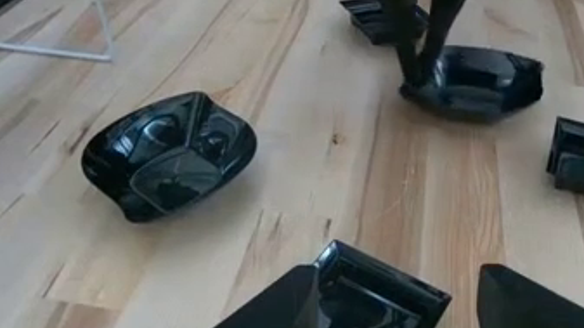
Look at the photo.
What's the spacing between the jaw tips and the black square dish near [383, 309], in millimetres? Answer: 145 mm
